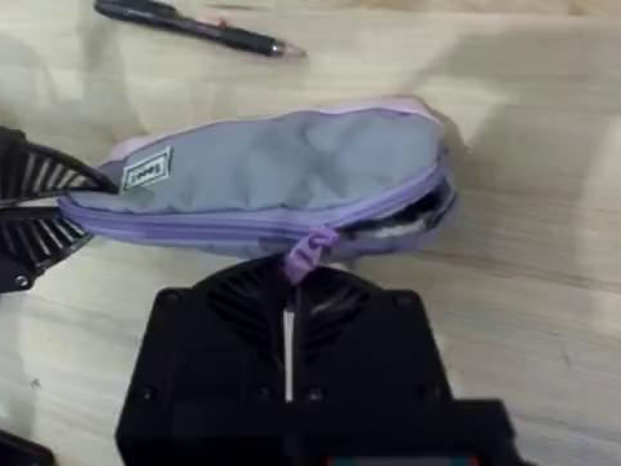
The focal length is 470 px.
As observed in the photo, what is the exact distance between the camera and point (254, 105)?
0.969 feet

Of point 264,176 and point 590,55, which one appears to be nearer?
point 264,176

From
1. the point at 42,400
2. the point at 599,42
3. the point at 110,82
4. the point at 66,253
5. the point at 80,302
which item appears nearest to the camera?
the point at 599,42

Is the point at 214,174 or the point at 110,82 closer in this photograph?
the point at 214,174

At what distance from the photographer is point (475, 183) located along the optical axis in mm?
272

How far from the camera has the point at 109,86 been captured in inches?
12.60

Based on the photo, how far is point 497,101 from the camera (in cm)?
25.9

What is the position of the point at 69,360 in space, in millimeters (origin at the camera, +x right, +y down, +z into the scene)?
(-205, 109, 393)

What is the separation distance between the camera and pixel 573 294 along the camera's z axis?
0.27 metres

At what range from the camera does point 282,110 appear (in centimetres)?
29.1

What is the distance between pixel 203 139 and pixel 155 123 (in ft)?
0.26

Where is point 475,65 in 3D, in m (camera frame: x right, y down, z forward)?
(0.088, -0.090, 0.257)

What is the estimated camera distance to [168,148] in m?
0.27

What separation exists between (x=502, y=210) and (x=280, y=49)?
15.7 cm

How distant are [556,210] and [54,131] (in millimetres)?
339

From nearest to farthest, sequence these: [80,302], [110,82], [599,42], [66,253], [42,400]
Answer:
[599,42]
[66,253]
[110,82]
[80,302]
[42,400]

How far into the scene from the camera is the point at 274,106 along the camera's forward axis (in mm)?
292

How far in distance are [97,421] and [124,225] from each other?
0.830 ft

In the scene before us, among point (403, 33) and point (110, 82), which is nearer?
point (403, 33)

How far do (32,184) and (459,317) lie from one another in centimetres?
25.7

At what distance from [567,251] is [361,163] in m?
0.14

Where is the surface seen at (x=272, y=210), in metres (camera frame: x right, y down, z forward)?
(-0.017, -0.010, 0.213)

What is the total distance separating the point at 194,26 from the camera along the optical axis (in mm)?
285
